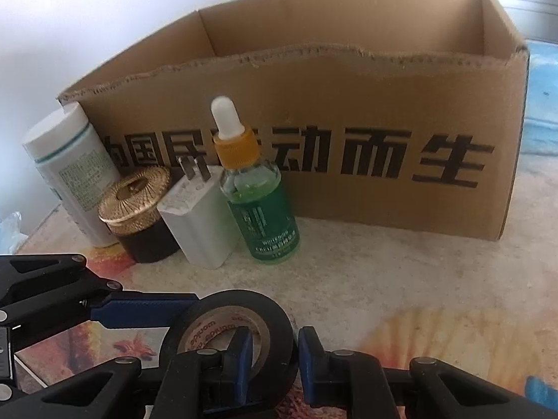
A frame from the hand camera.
If the items were numbered upward starting from the bottom of the picture, which of the green dropper bottle at (251, 185) or the black tape roll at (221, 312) gets the larger number?
A. the black tape roll
B. the green dropper bottle
Answer: B
Scanning the photo bottom row first and moving up, which gets encountered earlier, the green dropper bottle at (251, 185) or the black tape roll?
A. the black tape roll
B. the green dropper bottle
Answer: A
If the goal is to get the cardboard box at (385, 95) nearer the photo's vertical midline, should I tap its left or right side?
A. left
B. right
Answer: B
